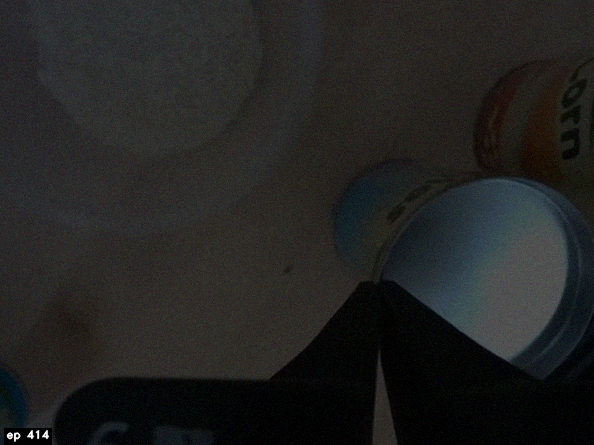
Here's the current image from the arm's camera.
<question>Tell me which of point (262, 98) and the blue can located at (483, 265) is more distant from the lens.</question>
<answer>point (262, 98)</answer>
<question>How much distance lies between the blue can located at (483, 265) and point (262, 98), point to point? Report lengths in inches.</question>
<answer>5.1</answer>
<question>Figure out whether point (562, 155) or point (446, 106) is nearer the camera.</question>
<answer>point (562, 155)</answer>
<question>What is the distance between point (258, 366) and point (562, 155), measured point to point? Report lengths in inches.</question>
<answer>7.5</answer>
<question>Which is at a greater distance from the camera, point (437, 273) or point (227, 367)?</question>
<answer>point (227, 367)</answer>
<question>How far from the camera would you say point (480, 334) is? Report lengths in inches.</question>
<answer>5.0</answer>
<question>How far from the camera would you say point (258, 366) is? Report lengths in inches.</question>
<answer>9.4</answer>
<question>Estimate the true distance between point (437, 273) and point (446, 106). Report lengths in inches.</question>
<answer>4.3</answer>
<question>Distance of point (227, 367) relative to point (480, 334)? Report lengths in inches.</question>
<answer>6.2</answer>
